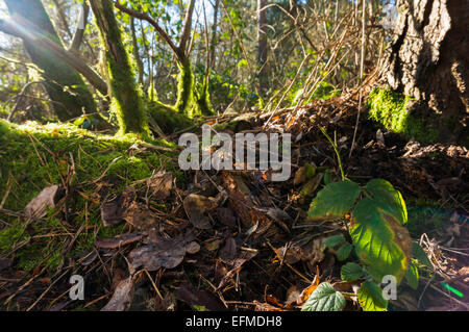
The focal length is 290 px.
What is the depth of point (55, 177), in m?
0.538
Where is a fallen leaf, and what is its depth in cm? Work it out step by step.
Pixel: (163, 253)
Opposite edges: (129, 263), (197, 244)
Apparent size = √((197 - 129)² + (263 - 244)²) = 71 px
True size ≈ 10.1 cm
Depth = focal length × true size / apparent size = 290 × 10.1 / 71 = 41.3 cm
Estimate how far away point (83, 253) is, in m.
0.447
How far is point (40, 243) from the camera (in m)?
0.470
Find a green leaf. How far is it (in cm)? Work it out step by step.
Pixel: (379, 240)
Opposite edges: (360, 201), (399, 282)
Apparent size = √((399 - 360)² + (282 - 201)²) = 90 px
True size ≈ 9.8 cm
Depth = focal length × true size / apparent size = 290 × 9.8 / 90 = 31.6 cm
